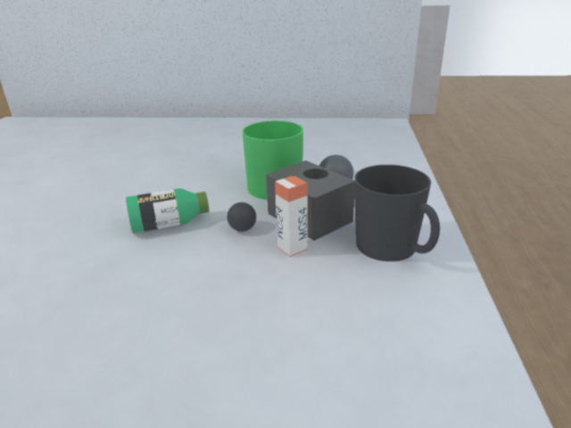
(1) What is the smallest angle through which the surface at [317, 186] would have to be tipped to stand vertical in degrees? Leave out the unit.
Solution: 90
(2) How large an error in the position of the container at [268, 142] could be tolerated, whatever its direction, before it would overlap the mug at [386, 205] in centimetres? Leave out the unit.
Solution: 13.7
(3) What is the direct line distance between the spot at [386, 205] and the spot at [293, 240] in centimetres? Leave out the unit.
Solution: 12.0
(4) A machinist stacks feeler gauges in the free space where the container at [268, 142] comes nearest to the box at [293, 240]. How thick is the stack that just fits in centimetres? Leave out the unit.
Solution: 11.7
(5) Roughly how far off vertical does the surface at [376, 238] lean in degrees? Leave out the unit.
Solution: 5
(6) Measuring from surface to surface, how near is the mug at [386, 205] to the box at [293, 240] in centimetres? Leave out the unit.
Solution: 5.6
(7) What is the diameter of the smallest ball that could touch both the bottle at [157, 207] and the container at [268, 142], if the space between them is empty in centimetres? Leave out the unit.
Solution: 8.1
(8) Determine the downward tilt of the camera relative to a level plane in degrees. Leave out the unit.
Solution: 29
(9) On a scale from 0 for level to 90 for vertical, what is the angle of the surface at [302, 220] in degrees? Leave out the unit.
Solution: 90
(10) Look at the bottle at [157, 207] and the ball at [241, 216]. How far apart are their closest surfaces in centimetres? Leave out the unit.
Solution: 3.2
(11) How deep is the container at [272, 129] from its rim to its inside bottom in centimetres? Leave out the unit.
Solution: 9.3
